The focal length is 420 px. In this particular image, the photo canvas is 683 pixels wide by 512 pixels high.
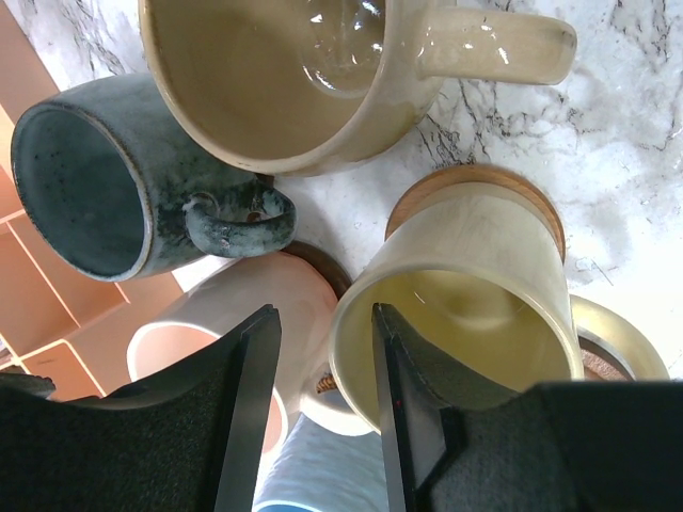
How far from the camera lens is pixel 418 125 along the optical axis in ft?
0.676

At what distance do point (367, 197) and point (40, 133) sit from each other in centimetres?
15.7

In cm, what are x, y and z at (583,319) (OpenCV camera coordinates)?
(12.2, 3.0, 21.3)

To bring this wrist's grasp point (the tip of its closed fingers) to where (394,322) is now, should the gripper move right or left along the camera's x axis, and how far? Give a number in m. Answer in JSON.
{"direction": "right", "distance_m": 0.021}

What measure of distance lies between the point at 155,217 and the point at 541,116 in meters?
0.171

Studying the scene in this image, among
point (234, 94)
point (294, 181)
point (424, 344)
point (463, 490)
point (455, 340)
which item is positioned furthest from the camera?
point (294, 181)

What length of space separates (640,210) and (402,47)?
14.2cm

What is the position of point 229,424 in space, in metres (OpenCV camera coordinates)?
(-0.023, 0.032, 0.083)

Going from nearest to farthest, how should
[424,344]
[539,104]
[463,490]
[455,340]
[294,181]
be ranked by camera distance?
[463,490]
[424,344]
[539,104]
[455,340]
[294,181]

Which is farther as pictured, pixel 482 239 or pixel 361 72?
pixel 361 72

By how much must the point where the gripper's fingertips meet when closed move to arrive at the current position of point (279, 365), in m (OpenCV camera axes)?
(-0.022, 0.027, 0.035)

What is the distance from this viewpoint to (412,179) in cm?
21.8

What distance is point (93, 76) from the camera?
266 millimetres

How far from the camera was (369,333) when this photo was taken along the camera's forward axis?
0.168 m

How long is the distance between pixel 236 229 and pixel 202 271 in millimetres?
144

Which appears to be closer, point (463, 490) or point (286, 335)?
point (463, 490)

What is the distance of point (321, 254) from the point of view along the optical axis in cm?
25.5

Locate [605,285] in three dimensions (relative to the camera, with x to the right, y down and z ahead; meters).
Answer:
(0.128, 0.012, 0.203)

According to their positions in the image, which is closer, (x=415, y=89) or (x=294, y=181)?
(x=415, y=89)

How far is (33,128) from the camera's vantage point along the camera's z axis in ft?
0.586

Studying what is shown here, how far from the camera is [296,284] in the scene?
0.743 ft

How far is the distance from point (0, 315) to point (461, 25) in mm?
313

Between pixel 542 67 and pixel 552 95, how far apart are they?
0.076 metres

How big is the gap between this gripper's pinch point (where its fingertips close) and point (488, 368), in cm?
8.2

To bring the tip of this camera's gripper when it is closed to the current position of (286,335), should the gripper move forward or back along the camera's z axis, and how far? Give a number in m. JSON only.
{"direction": "forward", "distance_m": 0.048}

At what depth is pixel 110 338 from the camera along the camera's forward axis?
0.259 metres

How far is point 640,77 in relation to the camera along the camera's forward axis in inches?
6.57
